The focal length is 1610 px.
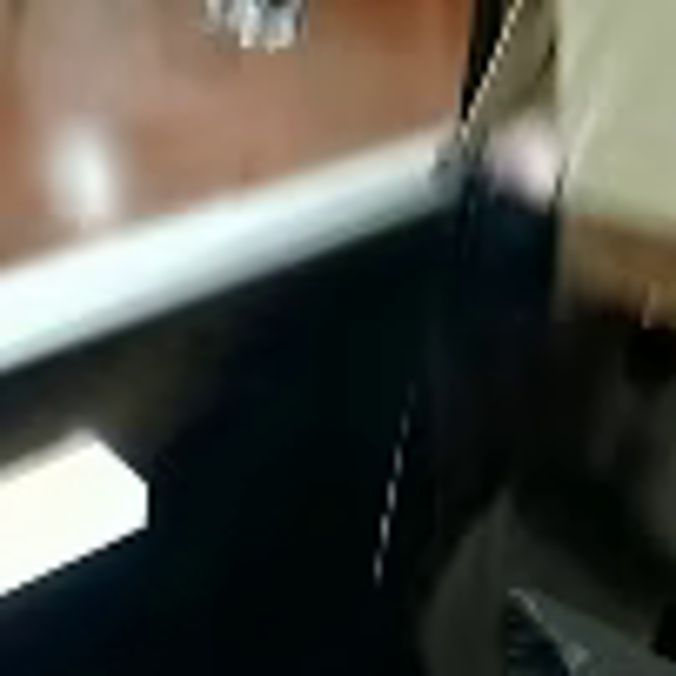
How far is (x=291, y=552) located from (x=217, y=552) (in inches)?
1.61

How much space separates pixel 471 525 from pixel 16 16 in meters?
2.079

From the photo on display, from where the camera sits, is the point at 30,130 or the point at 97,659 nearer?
the point at 97,659

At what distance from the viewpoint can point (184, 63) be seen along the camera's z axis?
2.687 metres

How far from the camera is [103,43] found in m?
2.729

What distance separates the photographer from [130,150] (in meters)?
2.390

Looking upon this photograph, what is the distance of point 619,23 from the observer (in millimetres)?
967

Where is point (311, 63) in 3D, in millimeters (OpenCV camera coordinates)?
(-46, -464, 2730)

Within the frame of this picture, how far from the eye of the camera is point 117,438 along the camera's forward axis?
959mm

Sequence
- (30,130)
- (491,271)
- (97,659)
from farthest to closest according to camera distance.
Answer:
(30,130), (491,271), (97,659)

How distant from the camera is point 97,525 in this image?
35.05 inches

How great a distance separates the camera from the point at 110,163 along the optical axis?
234.5cm

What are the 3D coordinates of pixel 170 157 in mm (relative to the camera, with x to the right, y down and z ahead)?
(-248, -270, 2386)

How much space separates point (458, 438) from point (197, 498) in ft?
0.562

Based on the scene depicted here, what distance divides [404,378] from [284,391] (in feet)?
0.264

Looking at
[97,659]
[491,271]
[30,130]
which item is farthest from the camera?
[30,130]

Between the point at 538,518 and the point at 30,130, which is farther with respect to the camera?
the point at 30,130

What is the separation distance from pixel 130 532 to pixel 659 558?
0.294 meters

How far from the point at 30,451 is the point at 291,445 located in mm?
157

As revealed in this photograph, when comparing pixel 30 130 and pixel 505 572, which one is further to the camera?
pixel 30 130

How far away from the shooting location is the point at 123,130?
2.447m

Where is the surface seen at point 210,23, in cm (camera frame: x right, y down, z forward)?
(-22.3, -55.6, 283.6)

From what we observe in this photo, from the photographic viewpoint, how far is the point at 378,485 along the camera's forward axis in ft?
3.111
